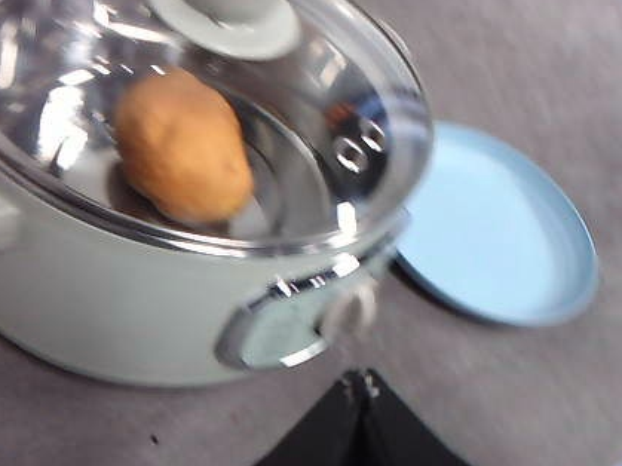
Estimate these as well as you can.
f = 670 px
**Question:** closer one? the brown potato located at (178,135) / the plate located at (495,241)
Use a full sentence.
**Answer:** The brown potato located at (178,135) and the plate located at (495,241) differ in depth, and the closer of them is the brown potato.

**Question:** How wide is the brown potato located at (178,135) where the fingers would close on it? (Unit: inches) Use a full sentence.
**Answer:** A grasp on the brown potato located at (178,135) requires a jaw opening of about 2.5 inches.

